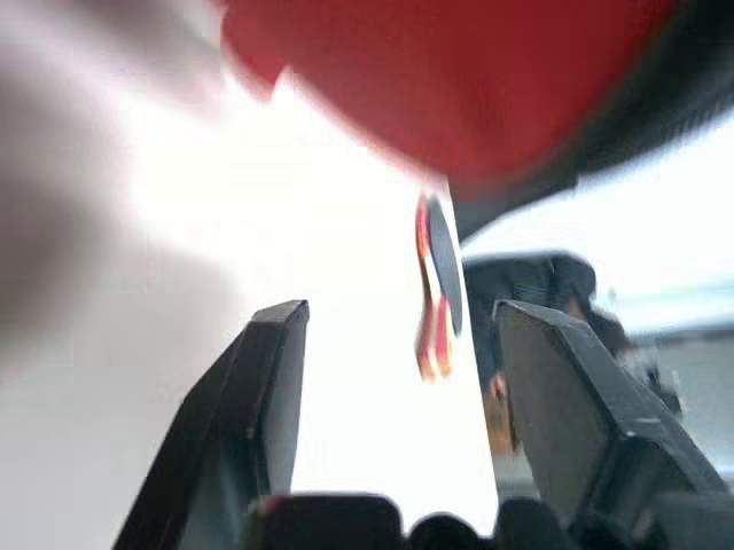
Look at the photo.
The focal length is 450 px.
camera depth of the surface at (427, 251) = 43.3 centimetres
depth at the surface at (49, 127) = 11.4 centimetres
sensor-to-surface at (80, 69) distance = 12.7 centimetres
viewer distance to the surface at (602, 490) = 6.8 centimetres
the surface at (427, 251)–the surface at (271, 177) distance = 24.4 centimetres
